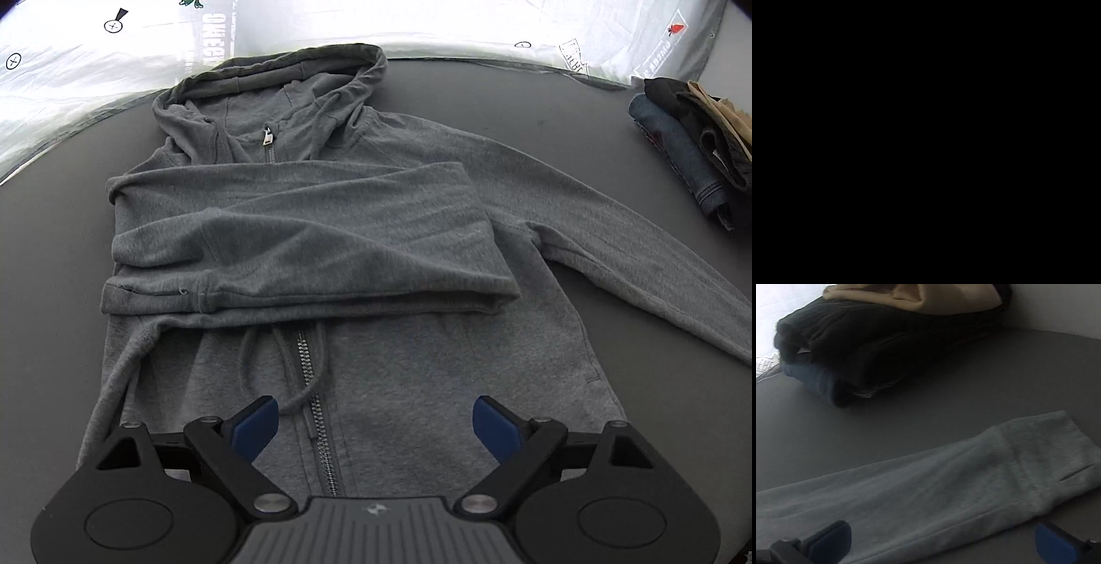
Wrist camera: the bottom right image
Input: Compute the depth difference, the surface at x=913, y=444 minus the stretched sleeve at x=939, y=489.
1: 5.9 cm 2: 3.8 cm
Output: 1
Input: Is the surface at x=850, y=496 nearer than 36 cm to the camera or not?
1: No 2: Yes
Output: 2
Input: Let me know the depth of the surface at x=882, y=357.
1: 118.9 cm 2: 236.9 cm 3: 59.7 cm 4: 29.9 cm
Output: 4
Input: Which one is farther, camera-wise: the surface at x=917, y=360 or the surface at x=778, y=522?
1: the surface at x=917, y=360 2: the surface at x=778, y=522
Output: 1
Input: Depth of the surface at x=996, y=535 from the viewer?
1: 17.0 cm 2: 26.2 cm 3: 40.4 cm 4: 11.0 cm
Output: 1
